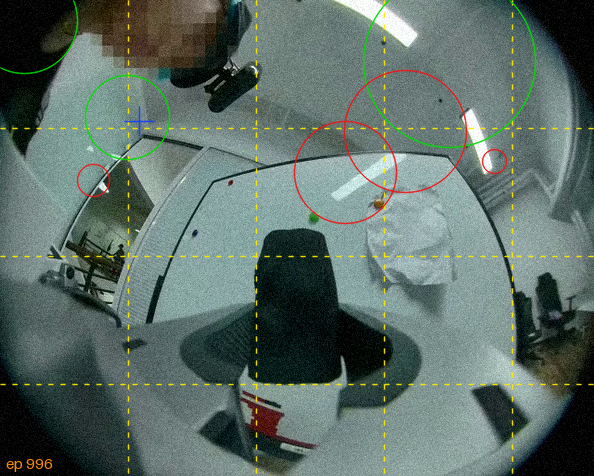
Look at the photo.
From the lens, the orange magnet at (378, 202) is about 36 cm away.
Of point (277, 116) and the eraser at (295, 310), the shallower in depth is the eraser at (295, 310).
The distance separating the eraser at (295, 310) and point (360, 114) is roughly 283 cm.
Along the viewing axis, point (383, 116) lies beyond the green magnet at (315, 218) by 126 cm.
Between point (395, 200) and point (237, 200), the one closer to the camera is point (395, 200).
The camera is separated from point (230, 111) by 179 cm.
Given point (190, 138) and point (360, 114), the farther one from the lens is point (360, 114).
